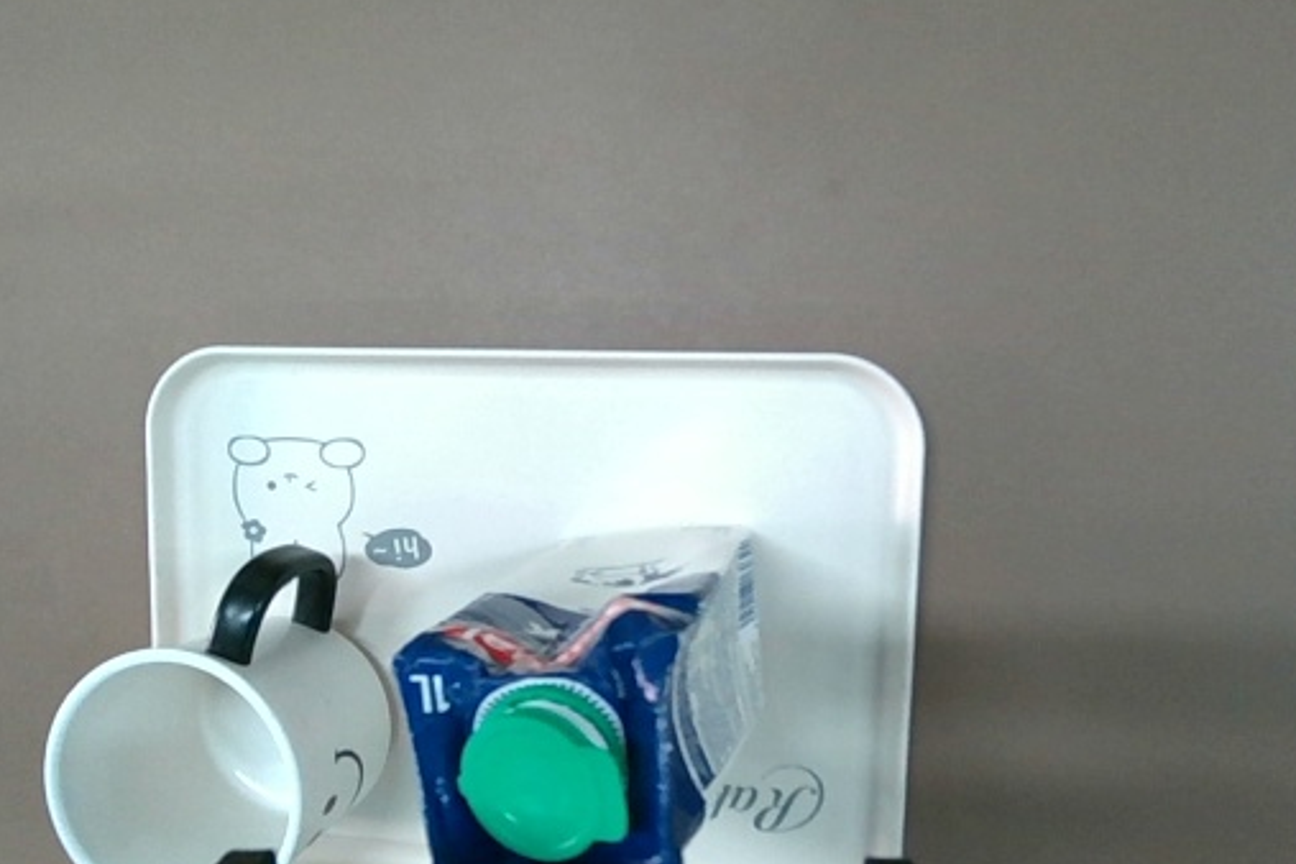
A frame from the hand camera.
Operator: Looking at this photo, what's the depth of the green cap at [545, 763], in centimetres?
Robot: Estimated at 18.1 cm.
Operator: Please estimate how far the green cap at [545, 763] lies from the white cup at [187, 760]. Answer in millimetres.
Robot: Roughly 264 mm in a straight line.
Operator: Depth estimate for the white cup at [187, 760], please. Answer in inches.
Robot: 15.2 in, roughly.
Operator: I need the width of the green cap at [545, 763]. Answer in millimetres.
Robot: It's about 31 mm across.
